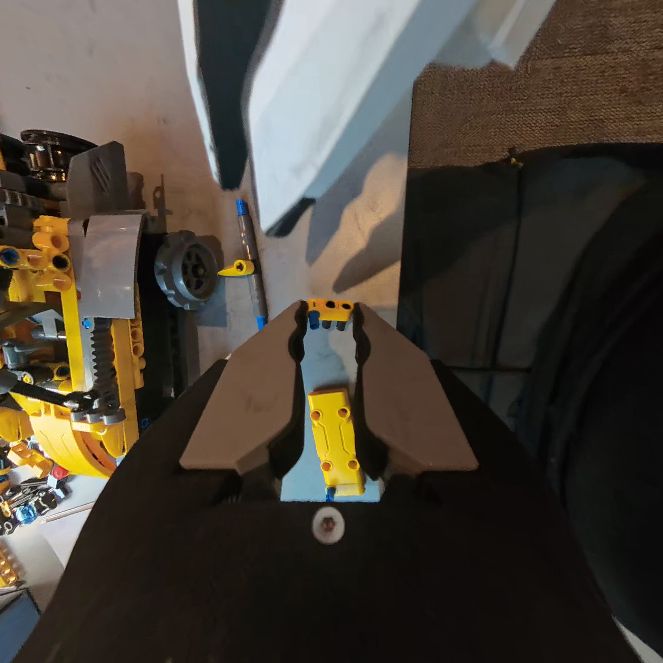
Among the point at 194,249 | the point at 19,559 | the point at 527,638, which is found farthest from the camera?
the point at 19,559

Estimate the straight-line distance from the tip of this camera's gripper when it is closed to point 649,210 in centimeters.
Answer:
24.5

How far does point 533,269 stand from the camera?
0.219 metres

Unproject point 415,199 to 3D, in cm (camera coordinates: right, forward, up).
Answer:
(8.1, 26.8, 12.7)

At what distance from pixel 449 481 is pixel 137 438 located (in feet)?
0.501

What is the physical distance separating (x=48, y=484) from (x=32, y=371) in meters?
0.165

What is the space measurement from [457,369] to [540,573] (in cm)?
21.6

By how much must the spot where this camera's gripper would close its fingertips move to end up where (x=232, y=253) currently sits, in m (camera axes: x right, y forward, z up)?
(-0.058, 0.010, 0.030)

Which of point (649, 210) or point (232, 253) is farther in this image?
point (649, 210)

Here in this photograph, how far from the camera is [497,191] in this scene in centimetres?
24.4

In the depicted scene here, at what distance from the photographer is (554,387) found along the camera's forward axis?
0.202m

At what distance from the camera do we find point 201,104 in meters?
0.060

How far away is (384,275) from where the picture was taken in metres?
0.150

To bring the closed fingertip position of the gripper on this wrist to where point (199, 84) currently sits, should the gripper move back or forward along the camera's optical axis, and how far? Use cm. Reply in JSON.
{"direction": "back", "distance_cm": 9.5}

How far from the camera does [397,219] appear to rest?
144 millimetres

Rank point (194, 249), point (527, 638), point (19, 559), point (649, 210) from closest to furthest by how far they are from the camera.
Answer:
1. point (527, 638)
2. point (194, 249)
3. point (649, 210)
4. point (19, 559)

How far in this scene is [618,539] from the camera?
167mm

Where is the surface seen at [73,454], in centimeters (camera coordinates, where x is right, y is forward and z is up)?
(-13.1, 14.2, -6.3)

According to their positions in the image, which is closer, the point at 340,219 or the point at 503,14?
the point at 503,14

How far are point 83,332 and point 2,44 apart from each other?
7.72 inches

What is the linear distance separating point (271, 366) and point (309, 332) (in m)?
0.072

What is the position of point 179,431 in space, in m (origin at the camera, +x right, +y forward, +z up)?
(-0.039, 0.071, -0.025)

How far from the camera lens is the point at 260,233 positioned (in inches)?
6.20

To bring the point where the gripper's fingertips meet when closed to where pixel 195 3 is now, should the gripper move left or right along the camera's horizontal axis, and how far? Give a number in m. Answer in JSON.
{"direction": "left", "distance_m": 0.024}

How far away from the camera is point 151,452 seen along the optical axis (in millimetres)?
66

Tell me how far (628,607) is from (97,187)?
0.385 meters
